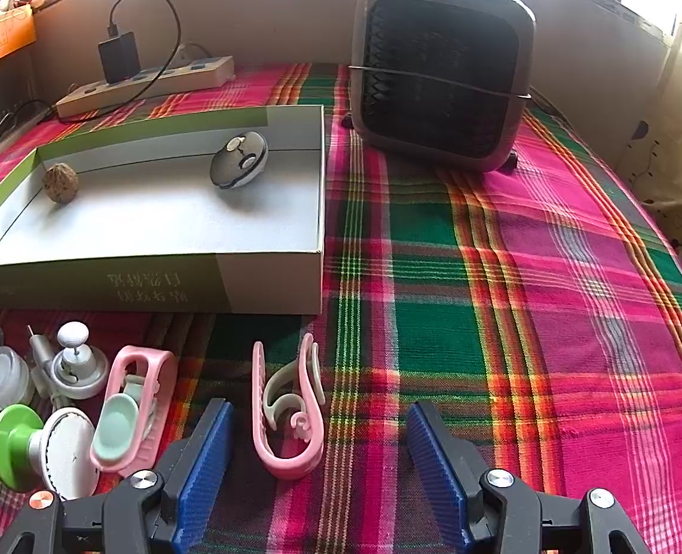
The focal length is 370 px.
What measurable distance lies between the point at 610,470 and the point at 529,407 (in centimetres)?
4.9

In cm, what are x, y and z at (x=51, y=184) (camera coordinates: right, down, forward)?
(-19.8, -7.1, 19.1)

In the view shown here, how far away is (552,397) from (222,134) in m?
0.248

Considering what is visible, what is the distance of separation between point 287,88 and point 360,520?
405 mm

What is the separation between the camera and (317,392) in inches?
4.63

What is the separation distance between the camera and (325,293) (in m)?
0.161

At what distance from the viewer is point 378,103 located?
0.224 meters

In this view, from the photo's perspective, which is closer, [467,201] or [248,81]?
[467,201]

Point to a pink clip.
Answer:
(287, 409)

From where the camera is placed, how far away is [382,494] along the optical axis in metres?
0.103

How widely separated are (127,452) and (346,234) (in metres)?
0.143

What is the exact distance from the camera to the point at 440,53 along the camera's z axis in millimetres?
189

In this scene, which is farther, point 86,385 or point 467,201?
point 467,201

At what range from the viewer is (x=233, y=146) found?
208 millimetres

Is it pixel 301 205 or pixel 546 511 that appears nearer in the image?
pixel 546 511

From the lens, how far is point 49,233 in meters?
0.187

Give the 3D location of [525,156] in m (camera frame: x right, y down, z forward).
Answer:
(0.162, -0.109, 0.284)

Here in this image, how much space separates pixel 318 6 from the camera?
0.405m
